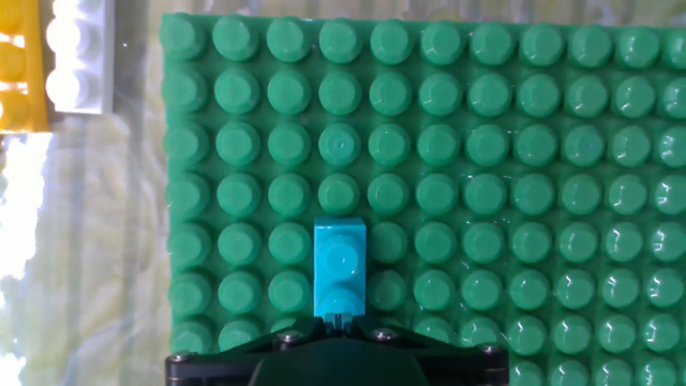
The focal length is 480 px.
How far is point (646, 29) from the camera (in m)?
0.31
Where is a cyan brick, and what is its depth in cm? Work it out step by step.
Pixel: (340, 266)
Endpoints: (314, 267), (366, 267)
Size in pixels = 366 - 314 = 52 px
Physical size: about 3.0 cm
Depth = focal length * physical size / size in pixels = 480 * 3.0 / 52 = 27.7 cm
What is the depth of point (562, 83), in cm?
31.4
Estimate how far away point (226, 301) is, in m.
0.31
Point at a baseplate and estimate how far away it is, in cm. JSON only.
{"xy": [483, 161], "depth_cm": 31.0}
